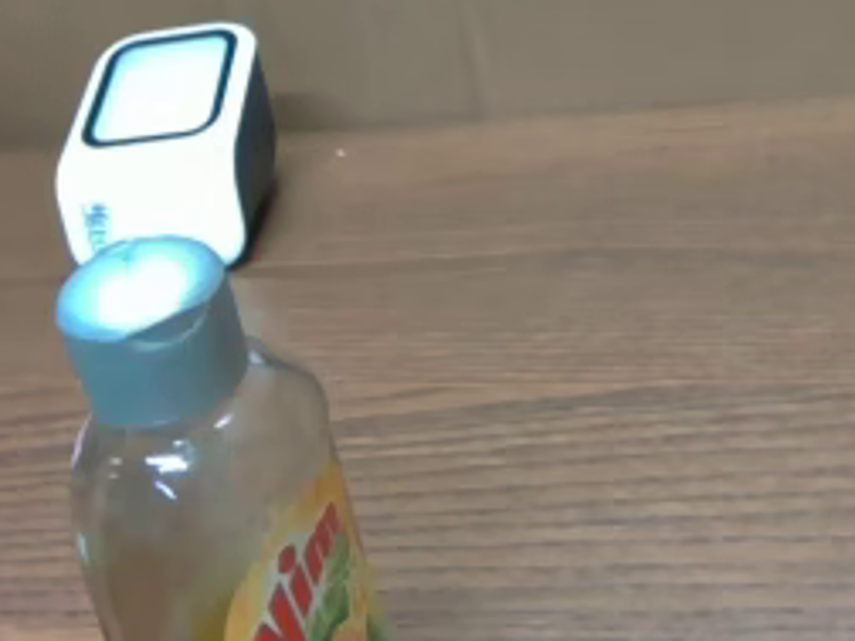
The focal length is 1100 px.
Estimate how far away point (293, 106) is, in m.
0.688
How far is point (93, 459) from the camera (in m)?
0.215
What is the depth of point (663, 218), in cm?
52.0
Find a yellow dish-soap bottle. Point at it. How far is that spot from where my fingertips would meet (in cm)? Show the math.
Where the fingertips would meet: pixel (493, 566), depth: about 9.5 cm
Yellow dish-soap bottle: pixel (208, 486), depth: about 21.2 cm
Ahead = object depth - fingertip depth = 21.2 - 9.5 = 11.7 cm
Right of the fingertips: about -5.5 cm
Down from the fingertips: about 2.8 cm
Straight-line distance = sqrt(ahead^2 + right^2 + down^2) = sqrt(11.7^2 + (-5.5)^2 + 2.8^2) = 13.2 cm
